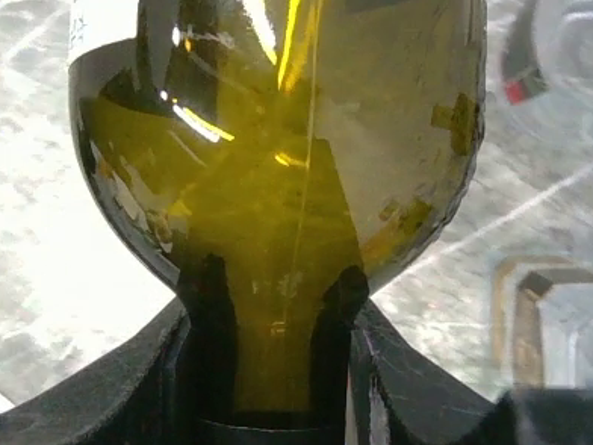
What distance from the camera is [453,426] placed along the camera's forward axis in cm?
7.0

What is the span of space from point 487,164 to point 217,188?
0.324 metres

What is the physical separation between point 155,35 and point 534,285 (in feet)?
0.745

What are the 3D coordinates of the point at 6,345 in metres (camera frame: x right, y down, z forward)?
(-0.195, 0.083, 0.443)

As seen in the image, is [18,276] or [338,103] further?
[18,276]

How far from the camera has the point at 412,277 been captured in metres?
0.406

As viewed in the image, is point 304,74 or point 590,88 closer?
point 304,74

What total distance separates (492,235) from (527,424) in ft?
1.233

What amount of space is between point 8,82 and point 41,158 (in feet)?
0.177

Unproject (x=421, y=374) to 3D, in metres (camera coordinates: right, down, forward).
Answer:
(0.018, 0.022, 0.094)

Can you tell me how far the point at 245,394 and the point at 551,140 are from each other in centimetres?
31.2

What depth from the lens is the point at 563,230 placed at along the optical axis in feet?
1.287

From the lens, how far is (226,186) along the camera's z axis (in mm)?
99

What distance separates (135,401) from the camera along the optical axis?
0.085m

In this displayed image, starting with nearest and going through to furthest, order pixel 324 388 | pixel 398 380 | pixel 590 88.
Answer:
pixel 398 380, pixel 324 388, pixel 590 88

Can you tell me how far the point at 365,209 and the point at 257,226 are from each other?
1.7 centimetres

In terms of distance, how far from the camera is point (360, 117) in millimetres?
98

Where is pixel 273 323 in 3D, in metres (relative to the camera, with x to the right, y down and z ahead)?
(-0.004, 0.016, 0.107)

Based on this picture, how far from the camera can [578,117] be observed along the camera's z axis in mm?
291

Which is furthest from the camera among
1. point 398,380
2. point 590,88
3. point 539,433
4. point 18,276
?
point 18,276

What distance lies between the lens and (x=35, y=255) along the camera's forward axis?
436mm

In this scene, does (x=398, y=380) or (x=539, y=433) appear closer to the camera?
(x=539, y=433)

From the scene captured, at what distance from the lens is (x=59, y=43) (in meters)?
0.424
